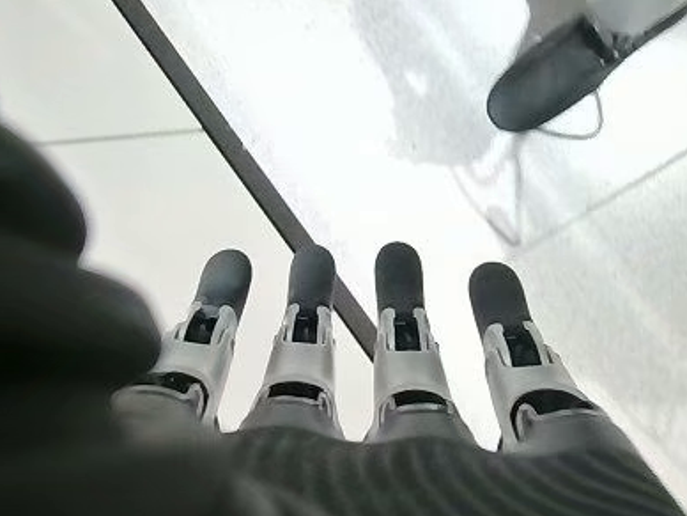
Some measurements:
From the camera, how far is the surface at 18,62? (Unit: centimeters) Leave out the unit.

39.8

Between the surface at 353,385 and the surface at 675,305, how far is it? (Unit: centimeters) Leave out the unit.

30.9

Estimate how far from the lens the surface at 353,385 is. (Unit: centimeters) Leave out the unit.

49.2

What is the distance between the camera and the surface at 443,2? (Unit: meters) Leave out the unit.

0.516

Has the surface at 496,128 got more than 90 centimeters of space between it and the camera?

No.

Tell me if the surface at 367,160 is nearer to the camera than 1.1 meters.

Yes.

